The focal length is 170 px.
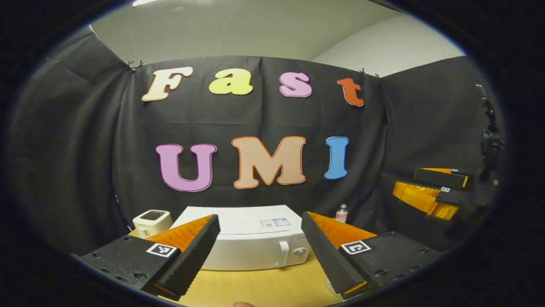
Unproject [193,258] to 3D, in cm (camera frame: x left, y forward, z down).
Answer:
(4.4, 7.2, 7.1)

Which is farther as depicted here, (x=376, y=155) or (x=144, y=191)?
(x=376, y=155)

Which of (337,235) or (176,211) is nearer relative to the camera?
(337,235)

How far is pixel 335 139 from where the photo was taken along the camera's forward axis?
685 mm

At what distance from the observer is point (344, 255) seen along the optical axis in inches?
2.62

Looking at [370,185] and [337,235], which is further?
[370,185]

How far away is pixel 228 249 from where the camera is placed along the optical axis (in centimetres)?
30.6

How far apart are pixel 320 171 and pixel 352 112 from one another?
350 mm

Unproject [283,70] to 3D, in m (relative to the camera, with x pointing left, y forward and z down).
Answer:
(-0.053, 0.620, -0.391)

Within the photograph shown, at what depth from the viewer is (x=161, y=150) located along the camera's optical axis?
544 mm

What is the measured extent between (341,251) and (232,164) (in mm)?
573

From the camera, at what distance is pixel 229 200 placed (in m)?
0.623

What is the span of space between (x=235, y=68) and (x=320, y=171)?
0.600 metres

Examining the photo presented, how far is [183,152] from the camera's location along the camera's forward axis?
0.571 metres

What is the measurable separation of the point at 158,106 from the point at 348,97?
832 millimetres

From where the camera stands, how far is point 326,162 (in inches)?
27.30

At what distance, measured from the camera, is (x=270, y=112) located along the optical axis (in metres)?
0.623

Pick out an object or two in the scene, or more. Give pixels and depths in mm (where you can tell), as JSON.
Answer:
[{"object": "small bottle", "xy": [341, 213]}, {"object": "wooden bench", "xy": [256, 287]}, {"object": "white microwave oven", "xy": [251, 243], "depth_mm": 315}, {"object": "vertical handle", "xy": [284, 253]}]
